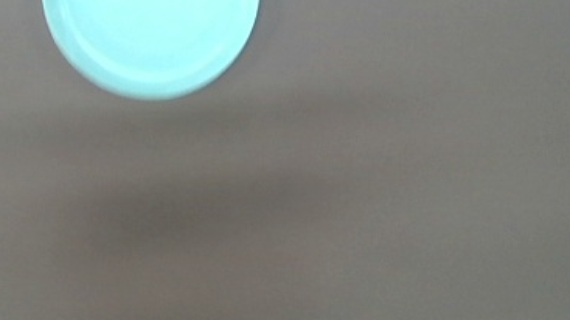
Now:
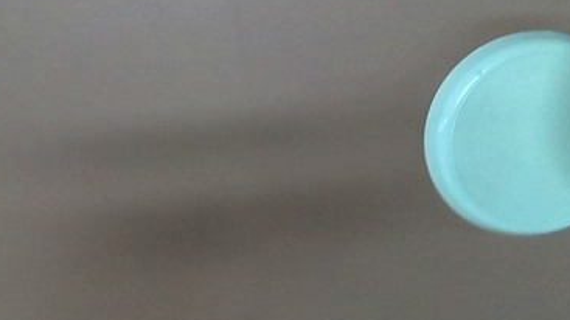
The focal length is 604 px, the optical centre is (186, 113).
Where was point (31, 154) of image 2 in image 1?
[59, 79]
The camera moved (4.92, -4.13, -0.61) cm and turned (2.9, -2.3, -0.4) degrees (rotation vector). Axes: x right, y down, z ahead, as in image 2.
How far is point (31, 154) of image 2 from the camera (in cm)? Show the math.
Same point in image 1: (59, 79)
Lens distortion: small
Corrected for the turn = (59, 79) rotated by (-2.9, 2.3, 0.4) degrees = (84, 109)
Shift in x = 84 - 31 = 53 px
Pixels from centre = 84 - 186 = -102 px
Depth = (focal length · move right - pixels from centre · move ahead) / shift = (604 · 4.92 - (-102) · (-0.61)) / 53 = (2971.68 - 62.22) / 53 = 2909.46 / 53 = 54.9 cm
